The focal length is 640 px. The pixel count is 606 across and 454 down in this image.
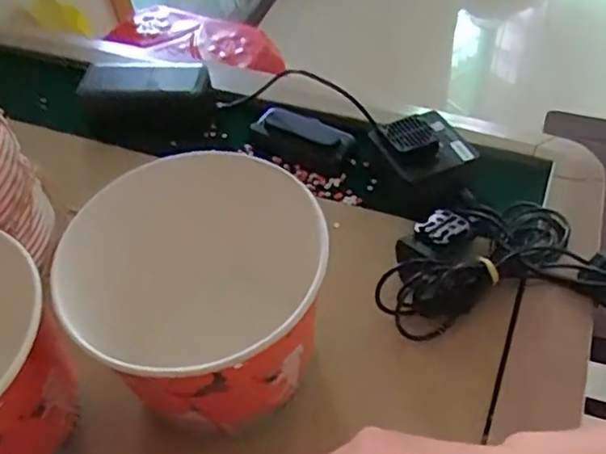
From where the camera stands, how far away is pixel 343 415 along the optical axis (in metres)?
0.48

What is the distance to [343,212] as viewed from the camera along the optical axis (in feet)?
1.85

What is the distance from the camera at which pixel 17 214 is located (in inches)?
20.25

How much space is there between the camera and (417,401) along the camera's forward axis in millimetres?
481

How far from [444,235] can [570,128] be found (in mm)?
721

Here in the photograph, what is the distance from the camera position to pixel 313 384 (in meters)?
0.48

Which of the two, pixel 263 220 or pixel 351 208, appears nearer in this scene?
pixel 263 220

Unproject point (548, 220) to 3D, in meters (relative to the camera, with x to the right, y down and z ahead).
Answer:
(0.201, -0.005, 0.526)

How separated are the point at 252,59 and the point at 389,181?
20.92 inches

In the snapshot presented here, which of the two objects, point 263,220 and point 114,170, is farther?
point 114,170

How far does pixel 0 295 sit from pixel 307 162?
0.962 feet

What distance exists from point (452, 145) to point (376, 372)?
21.2cm

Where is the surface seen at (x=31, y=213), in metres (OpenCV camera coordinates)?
(-0.227, -0.011, 0.538)

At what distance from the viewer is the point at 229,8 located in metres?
2.14

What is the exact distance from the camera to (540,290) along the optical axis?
49.5 cm

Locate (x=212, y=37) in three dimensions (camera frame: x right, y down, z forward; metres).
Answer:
(-0.153, -0.319, 1.081)

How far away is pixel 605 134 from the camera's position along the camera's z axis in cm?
109.0

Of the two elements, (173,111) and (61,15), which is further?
(61,15)

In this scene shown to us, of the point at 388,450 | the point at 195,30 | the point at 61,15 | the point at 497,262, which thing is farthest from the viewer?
the point at 61,15

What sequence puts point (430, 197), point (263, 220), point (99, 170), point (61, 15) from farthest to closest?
point (61, 15) > point (99, 170) > point (430, 197) > point (263, 220)

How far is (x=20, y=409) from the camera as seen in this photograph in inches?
14.39

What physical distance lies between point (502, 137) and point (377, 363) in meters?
0.27

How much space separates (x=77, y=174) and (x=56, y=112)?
151 mm
